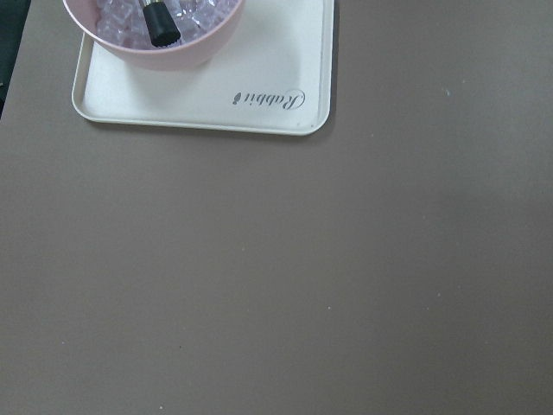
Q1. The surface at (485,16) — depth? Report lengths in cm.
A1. 57 cm

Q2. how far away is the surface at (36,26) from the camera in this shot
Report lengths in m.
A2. 0.53 m

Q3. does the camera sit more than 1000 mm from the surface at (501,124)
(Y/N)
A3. N

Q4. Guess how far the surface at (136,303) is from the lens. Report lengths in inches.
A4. 18 in

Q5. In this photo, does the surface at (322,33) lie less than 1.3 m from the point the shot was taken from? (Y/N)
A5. Y

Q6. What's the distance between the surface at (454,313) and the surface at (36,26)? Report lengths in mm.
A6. 646 mm

